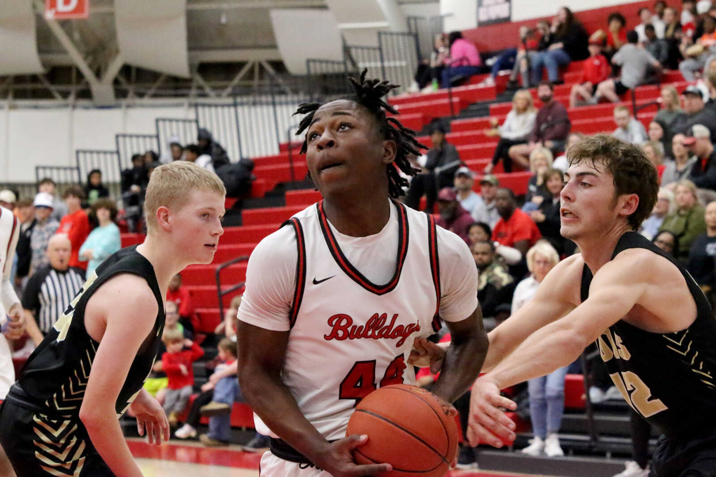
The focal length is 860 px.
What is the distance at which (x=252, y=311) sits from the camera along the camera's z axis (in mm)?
2666

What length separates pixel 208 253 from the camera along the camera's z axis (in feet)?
10.0

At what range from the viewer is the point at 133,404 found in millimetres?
3322

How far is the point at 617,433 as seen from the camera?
6738 millimetres

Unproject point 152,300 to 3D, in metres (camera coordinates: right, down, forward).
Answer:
(-0.67, 0.20, 2.80)

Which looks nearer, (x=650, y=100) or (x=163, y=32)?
(x=650, y=100)

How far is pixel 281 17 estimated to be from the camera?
58.5 ft

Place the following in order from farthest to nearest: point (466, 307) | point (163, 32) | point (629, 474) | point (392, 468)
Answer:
1. point (163, 32)
2. point (629, 474)
3. point (466, 307)
4. point (392, 468)

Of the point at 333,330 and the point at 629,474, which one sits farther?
the point at 629,474

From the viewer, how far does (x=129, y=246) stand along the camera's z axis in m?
2.96

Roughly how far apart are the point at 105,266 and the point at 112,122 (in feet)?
57.3

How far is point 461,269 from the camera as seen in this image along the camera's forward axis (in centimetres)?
287

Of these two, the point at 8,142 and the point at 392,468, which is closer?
the point at 392,468

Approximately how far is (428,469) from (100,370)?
1067mm

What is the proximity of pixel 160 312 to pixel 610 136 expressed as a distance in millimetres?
1755

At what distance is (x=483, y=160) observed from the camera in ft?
37.4

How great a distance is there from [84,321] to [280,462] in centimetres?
80

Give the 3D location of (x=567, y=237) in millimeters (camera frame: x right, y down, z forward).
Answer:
(775, -3, 3162)

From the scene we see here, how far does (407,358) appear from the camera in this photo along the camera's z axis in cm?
292

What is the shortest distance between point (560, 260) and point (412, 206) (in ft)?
8.47

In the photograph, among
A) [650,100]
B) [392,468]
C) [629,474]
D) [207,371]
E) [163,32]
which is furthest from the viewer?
[163,32]

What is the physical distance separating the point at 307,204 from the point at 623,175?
9201 mm

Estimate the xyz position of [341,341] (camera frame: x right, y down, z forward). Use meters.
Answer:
(-0.05, 0.33, 2.71)
